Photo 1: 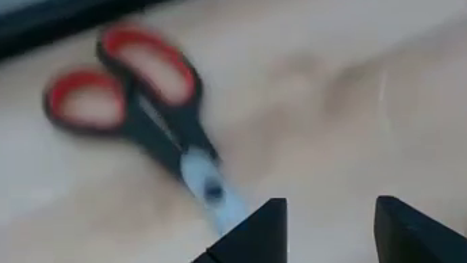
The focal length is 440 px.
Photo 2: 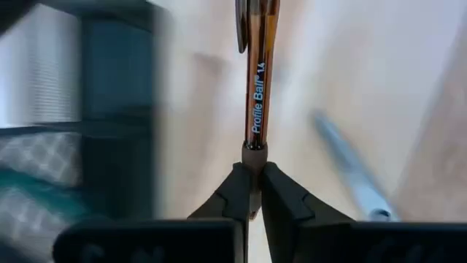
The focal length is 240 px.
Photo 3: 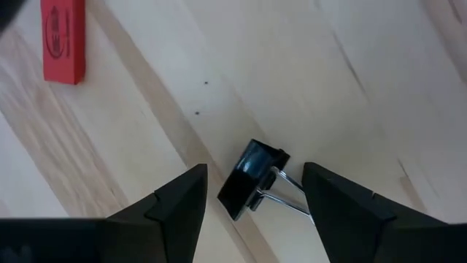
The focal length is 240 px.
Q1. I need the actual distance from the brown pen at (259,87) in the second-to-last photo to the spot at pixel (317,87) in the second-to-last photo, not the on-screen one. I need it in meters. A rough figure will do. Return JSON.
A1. {"answer_m": 0.09}

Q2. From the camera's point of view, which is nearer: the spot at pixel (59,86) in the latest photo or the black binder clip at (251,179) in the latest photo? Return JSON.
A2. {"answer": "black binder clip at (251,179) in the latest photo"}

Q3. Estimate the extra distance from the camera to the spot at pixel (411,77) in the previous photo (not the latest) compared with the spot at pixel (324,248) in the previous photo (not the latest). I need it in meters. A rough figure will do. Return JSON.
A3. {"answer_m": 0.09}

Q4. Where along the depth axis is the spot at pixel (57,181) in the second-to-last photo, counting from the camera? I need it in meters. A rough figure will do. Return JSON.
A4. {"answer_m": 0.24}

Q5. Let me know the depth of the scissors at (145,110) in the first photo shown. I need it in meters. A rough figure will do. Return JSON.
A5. {"answer_m": 0.23}

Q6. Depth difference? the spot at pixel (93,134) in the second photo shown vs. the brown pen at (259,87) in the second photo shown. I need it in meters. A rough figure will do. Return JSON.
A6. {"answer_m": 0.15}

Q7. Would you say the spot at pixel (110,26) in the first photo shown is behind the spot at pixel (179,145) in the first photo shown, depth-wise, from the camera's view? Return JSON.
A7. {"answer": true}

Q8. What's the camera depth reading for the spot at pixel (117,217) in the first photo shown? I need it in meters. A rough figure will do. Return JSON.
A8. {"answer_m": 0.21}

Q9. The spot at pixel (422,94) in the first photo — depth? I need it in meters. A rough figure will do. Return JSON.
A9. {"answer_m": 0.23}

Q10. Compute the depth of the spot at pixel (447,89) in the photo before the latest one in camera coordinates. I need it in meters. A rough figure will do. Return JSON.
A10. {"answer_m": 0.13}

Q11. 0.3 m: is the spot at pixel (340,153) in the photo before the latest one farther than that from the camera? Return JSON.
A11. {"answer": false}

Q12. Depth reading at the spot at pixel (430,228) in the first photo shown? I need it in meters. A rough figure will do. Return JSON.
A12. {"answer_m": 0.08}

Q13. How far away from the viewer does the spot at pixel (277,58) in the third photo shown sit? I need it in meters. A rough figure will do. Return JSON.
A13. {"answer_m": 0.09}

